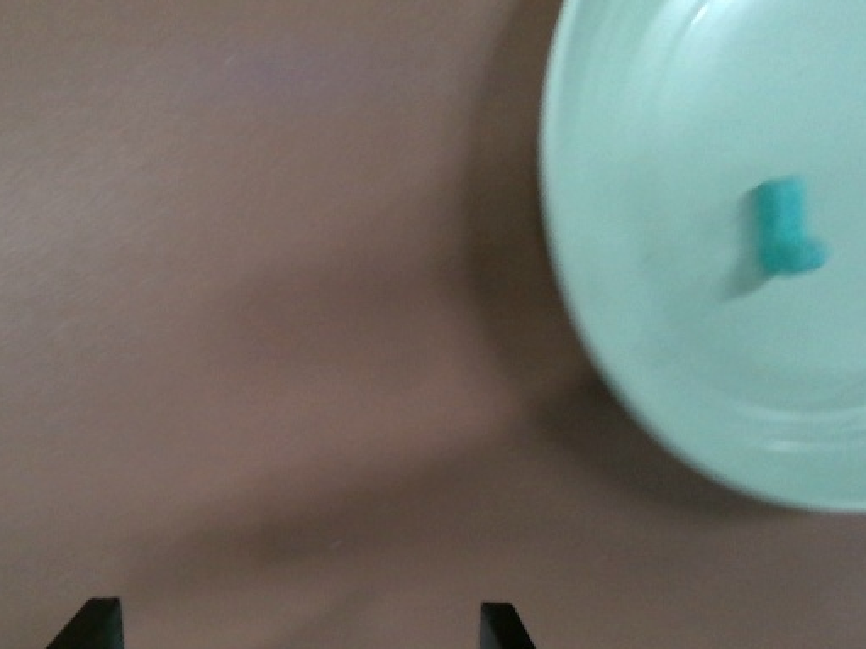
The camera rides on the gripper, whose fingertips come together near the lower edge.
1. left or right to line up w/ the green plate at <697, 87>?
right
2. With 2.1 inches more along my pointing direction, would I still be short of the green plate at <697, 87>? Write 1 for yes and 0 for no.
0
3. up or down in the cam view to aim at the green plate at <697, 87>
up
